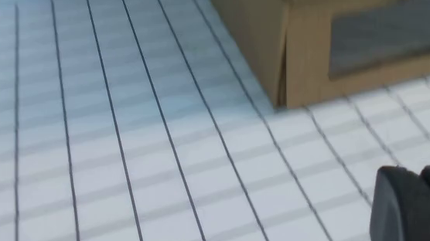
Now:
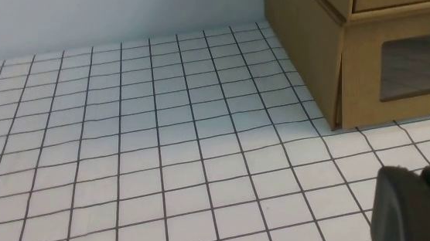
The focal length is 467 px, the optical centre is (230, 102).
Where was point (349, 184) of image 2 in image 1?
[297, 177]
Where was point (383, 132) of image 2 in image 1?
[332, 110]
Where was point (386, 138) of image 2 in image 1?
[335, 118]
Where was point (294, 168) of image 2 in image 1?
[233, 158]
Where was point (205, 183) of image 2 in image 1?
[130, 188]
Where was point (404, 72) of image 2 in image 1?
[353, 44]
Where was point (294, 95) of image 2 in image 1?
[230, 68]
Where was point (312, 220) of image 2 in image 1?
[259, 227]
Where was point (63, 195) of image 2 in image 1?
out of view
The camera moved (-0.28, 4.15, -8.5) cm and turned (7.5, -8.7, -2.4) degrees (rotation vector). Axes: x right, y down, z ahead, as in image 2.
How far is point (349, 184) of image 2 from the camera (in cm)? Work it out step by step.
Same point in image 1: (297, 177)
Lens distortion: small
With the camera's turn undone = (297, 177) rotated by (-7.5, 8.7, 2.4) degrees = (370, 250)
Disparity in y = 250 - 184 = 66 px
Pixels from centre = 250 - 102 = 148 px
Depth = (focal length · move down - pixels from centre · move ahead) / disparity = (467 · 4.15 - 148 · (-8.5)) / 66 = (1938.05 - (-1258)) / 66 = 3196.05 / 66 = 48.4 cm
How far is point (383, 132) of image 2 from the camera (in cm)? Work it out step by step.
Same point in image 1: (332, 110)
Lens distortion: small
With the camera's turn undone = (332, 110) rotated by (-7.5, 8.7, 2.4) degrees = (409, 180)
Disparity in y = 180 - 132 = 48 px
Pixels from centre = 180 - 102 = 78 px
Depth = (focal length · move down - pixels from centre · move ahead) / disparity = (467 · 4.15 - 78 · (-8.5)) / 48 = (1938.05 - (-663)) / 48 = 2601.05 / 48 = 54.2 cm
